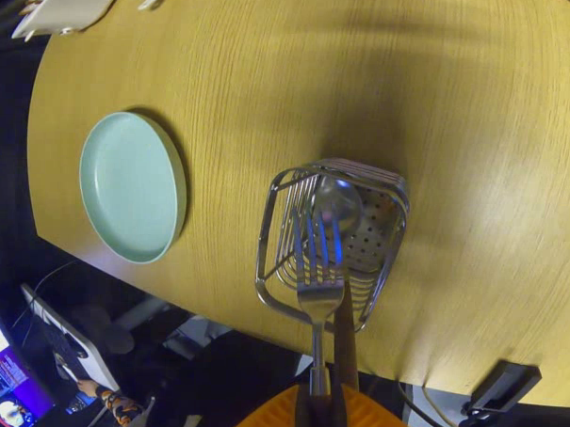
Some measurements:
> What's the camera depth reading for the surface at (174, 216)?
0.346 metres
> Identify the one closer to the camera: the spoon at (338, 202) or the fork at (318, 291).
The fork
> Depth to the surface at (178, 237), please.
0.358 metres
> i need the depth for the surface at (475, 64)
0.183 metres
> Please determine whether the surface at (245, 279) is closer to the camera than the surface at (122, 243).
Yes
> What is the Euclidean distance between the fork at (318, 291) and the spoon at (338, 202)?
0.097 metres
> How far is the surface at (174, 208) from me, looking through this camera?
0.342 metres
